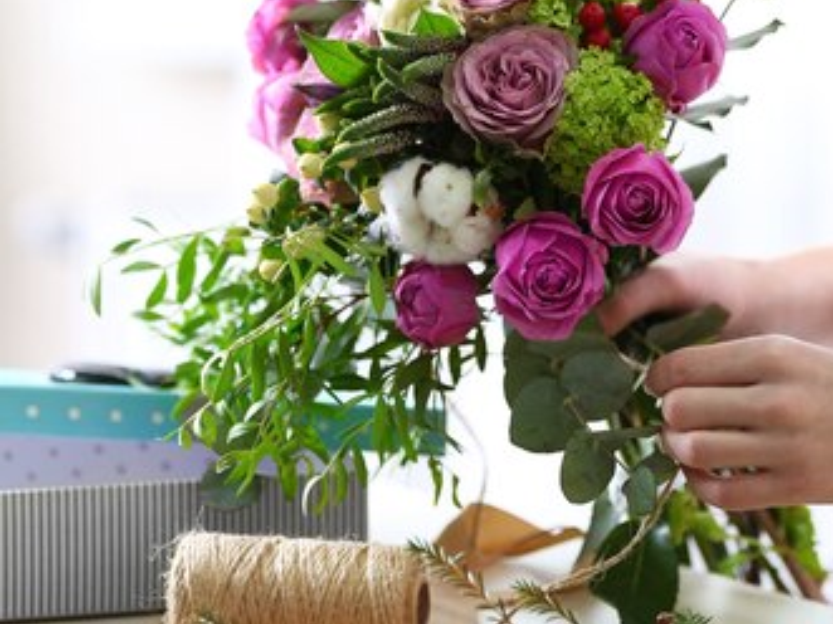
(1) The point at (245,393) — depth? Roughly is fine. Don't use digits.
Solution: One hundred forty-three centimetres.
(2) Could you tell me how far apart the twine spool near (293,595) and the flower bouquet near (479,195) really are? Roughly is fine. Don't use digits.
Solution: Eighteen centimetres.
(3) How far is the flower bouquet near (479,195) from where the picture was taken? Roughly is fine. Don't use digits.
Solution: One hundred thirty-six centimetres.
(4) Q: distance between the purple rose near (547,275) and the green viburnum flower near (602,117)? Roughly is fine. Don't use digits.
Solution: Seven centimetres.
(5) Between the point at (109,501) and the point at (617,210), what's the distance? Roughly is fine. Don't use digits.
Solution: Twenty-nine centimetres.
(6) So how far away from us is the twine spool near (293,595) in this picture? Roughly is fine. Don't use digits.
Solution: One hundred thirty-six centimetres.
